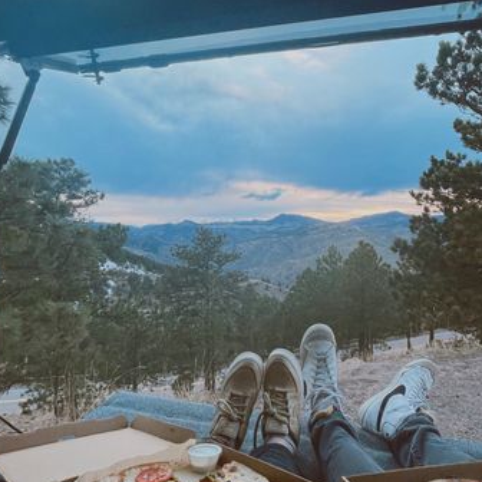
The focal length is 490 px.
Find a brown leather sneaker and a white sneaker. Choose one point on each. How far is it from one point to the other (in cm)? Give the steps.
Brown leather sneaker: at (237, 399), depth: about 103.0 cm
White sneaker: at (320, 369), depth: about 123.5 cm
Difference in the image plane: about 19.3 cm
Depth difference = 123.5 - 103.0 = 20.5 cm
Straight-line distance = sqrt(difference in the image plane^2 + depth difference^2) = sqrt(19.3^2 + 20.5^2) = 28.2 cm
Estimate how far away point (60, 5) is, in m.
1.002
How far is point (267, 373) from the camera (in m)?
1.105
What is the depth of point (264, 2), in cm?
95.9
